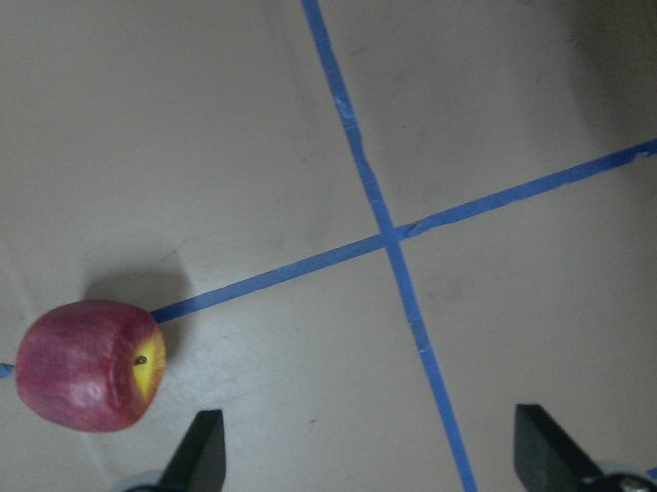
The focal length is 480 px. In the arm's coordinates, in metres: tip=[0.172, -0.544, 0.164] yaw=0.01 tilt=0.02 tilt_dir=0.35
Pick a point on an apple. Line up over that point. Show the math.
Apple: at (92, 358)
Spot straight below the gripper: (343, 305)
Gap right in the image: about -0.140 m
Gap up in the image: about -0.012 m
Image right, in the arm's axes = (cos(yaw), sin(yaw)) = (cos(0.01), sin(0.01)) = (1.000, 0.010)
Image up, in the arm's axes = (-sin(yaw), cos(yaw)) = (-0.010, 1.000)
Move = gap right * image right + gap up * image up = -0.140 * (1.000, 0.010) + (-0.012) * (-0.010, 1.000) = (-0.140, -0.013) m
New position = tip + move = (0.172, -0.544) + (-0.140, -0.013) = (0.032, -0.557) m
Length of the move = sqrt((-0.140)^2 + (-0.013)^2) = 0.141 m
Already lined up (within 0.02 m)? 0.141 >= 0.02, so no
